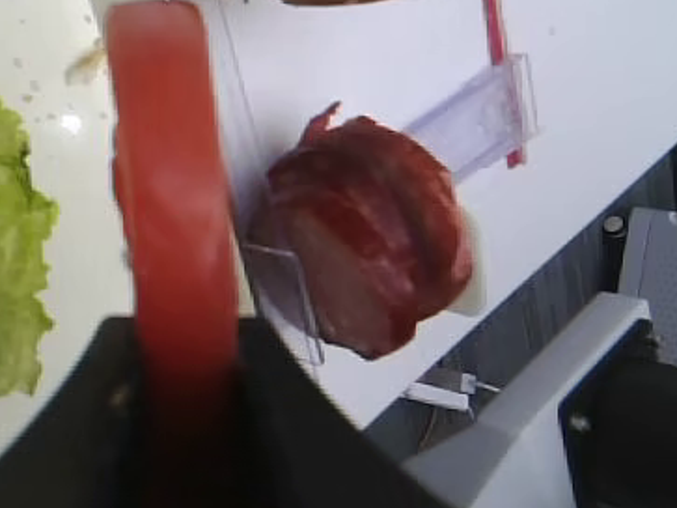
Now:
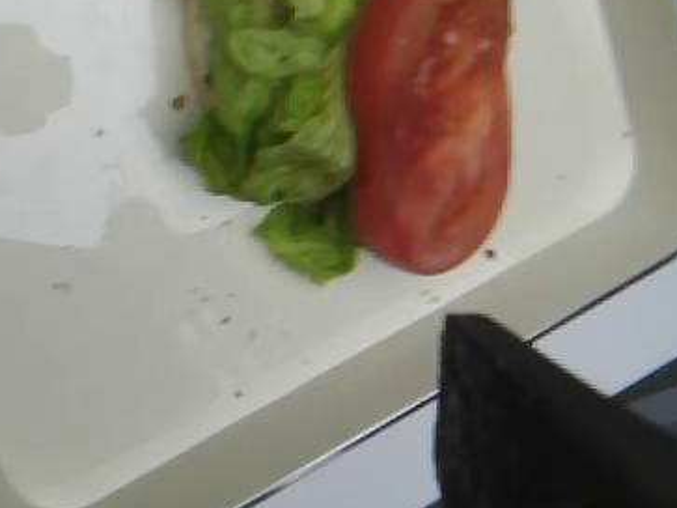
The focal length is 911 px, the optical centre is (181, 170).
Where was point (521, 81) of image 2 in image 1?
[63, 256]
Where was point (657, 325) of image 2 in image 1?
hidden
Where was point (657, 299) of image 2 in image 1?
hidden
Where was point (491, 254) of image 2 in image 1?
hidden
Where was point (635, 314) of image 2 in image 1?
hidden
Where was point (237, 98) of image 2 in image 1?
out of view
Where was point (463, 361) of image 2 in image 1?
on the gripper
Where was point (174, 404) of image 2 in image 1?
out of view
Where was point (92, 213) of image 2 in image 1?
out of view
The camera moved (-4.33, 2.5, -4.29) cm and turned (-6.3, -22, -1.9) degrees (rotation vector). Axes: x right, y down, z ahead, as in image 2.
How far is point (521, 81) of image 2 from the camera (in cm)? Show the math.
Match in image 1: (63, 256)
Lens distortion: small
Without the rotation = (63, 256) rotated by (6.3, 22, 1.9) degrees = (417, 157)
Shift in x = 417 - 521 = -104 px
Pixels from centre = 417 - 181 = 236 px
Depth = (focal length × move right - pixels from centre × move ahead) / shift = (911 × (-4.33) - 236 × (-4.29)) / (-104) = (-3944.63 - (-1012.44)) / (-104) = -2932.19 / (-104) = 28.2 cm
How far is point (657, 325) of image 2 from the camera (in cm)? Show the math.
Match in image 1: hidden, so can't triangulate
Depth ≈ 33.6 cm
